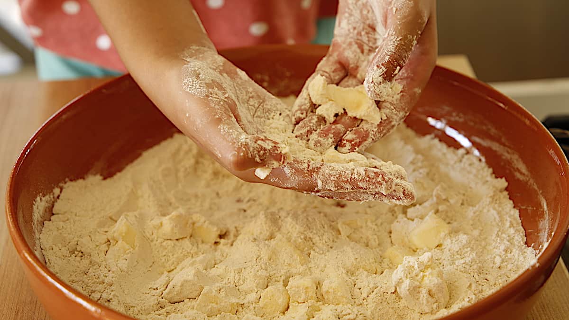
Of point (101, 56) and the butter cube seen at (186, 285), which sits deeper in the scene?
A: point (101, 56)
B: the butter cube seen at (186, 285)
A: point (101, 56)
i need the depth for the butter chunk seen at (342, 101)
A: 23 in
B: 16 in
A: 23 in
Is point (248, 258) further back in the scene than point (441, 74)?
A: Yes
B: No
B: No
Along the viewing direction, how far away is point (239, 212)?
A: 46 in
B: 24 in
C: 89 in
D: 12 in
B: 24 in
